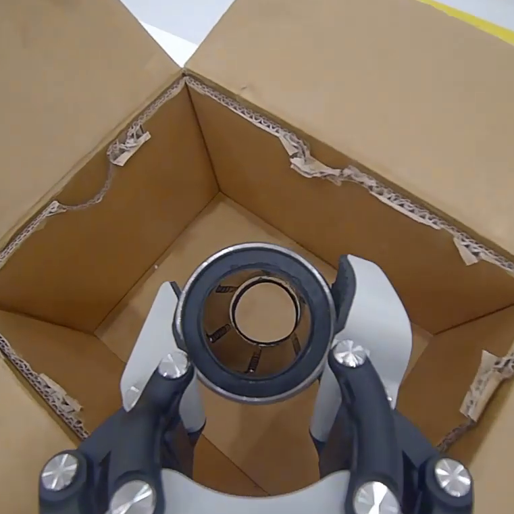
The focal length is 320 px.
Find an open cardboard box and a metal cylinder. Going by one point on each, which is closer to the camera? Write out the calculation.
Open cardboard box: pixel (390, 259), depth ≈ 26.4 cm
Metal cylinder: pixel (190, 325), depth ≈ 9.8 cm
Depths: 9.8 < 26.4
Closer to the camera: metal cylinder
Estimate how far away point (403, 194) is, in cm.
20.3
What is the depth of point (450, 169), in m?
0.196
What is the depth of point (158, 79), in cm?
24.1
